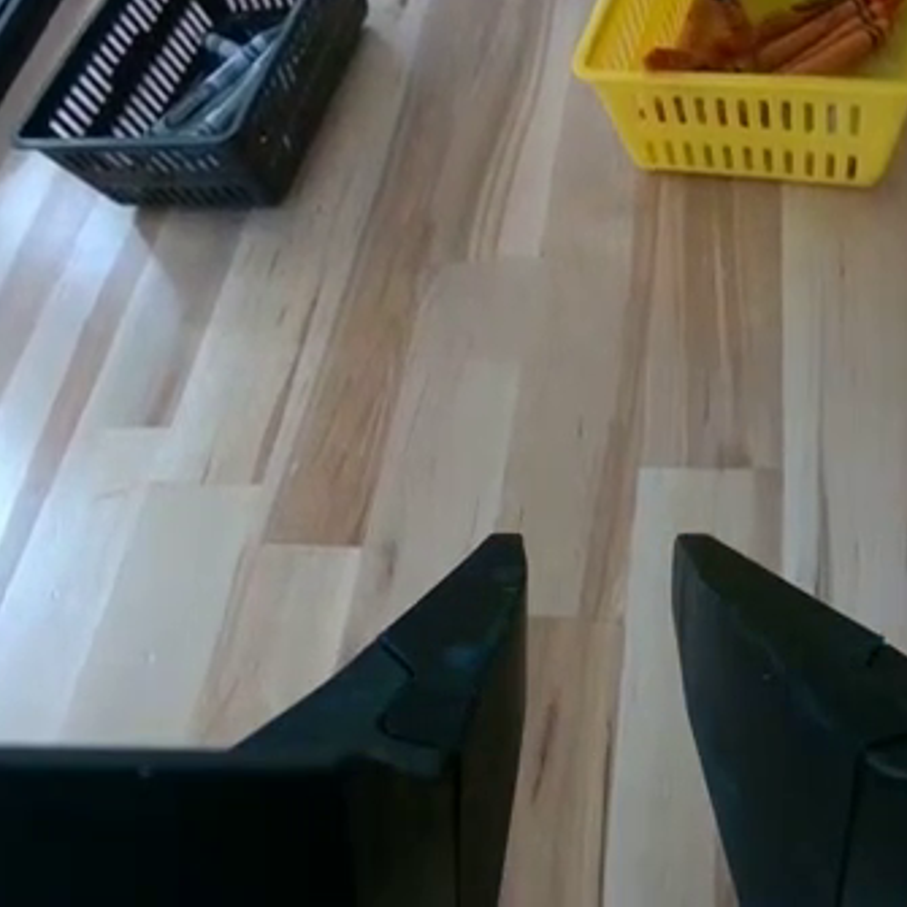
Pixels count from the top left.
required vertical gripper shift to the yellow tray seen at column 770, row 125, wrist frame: Up 5.0 centimeters.
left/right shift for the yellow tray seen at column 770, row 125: Right 6.8 centimeters.
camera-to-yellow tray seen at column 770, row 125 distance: 28.9 centimeters.
